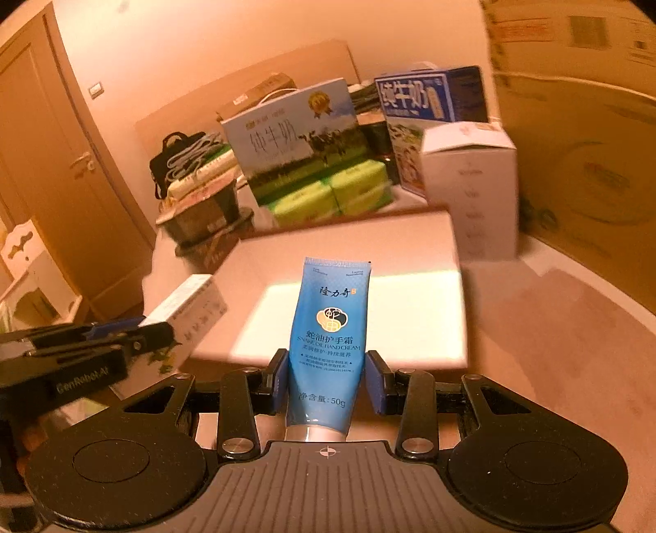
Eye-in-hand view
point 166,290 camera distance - 69.6 centimeters.
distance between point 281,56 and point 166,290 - 147.0 centimeters.
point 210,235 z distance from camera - 64.1 centimeters.
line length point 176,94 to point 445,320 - 171.8 centimeters.
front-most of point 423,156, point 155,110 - Point 423,156.
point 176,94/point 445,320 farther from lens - Point 176,94.
